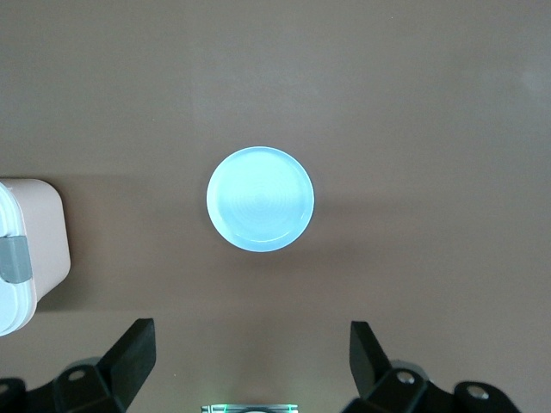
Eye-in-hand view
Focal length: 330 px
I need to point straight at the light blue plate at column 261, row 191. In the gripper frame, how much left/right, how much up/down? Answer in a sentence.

The sideways and vertical offset from the gripper's axis to the light blue plate at column 261, row 191 is 1.4 cm to the left and 3.9 cm up.

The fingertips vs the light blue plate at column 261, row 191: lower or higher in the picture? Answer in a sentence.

In the picture, the fingertips appear lower than the light blue plate at column 261, row 191.

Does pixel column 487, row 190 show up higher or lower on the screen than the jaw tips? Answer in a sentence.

In the picture, pixel column 487, row 190 appears higher than the jaw tips.

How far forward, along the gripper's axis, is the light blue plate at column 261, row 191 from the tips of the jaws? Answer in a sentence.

Depth-wise, along the approach, the light blue plate at column 261, row 191 lies in front of the fingers by 43.1 cm.

